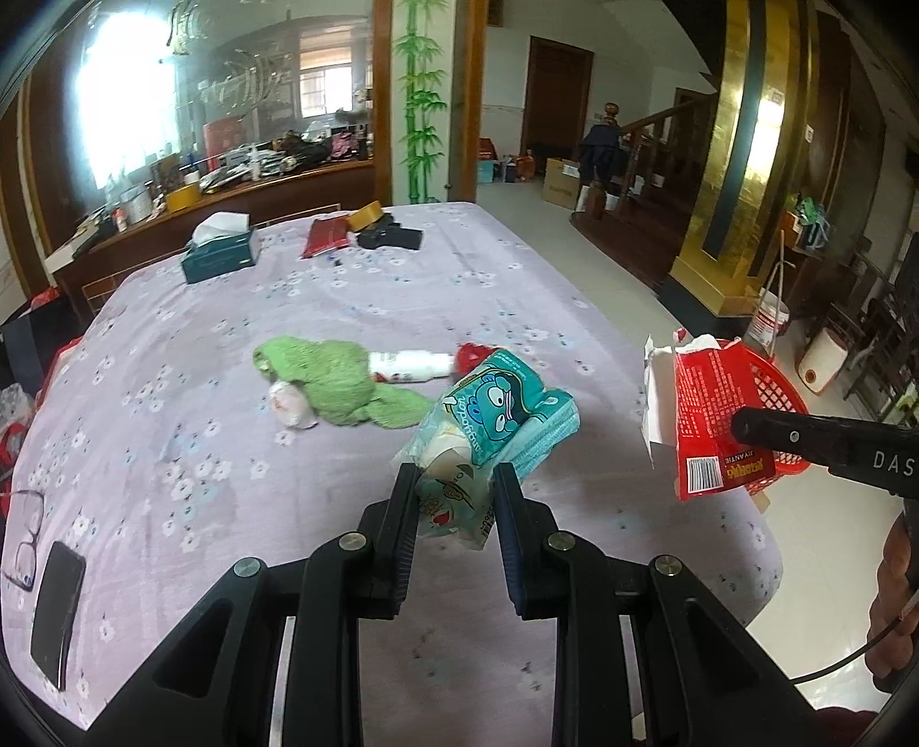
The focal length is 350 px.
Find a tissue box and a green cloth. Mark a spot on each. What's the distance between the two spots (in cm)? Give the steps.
Tissue box: pixel (224, 255), depth ≈ 49.0 cm
Green cloth: pixel (330, 372), depth ≈ 27.4 cm
Gap in the image plane ≈ 37.0 cm
Depth gap = 49.0 - 27.4 = 21.6 cm
Total distance = sqrt(gap in the image plane^2 + depth gap^2) = sqrt(37.0^2 + 21.6^2) = 42.8 cm
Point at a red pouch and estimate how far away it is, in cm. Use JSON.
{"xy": [716, 385], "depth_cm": 15.4}
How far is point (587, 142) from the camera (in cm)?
222.5
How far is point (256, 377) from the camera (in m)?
0.339
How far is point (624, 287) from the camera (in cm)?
207.4
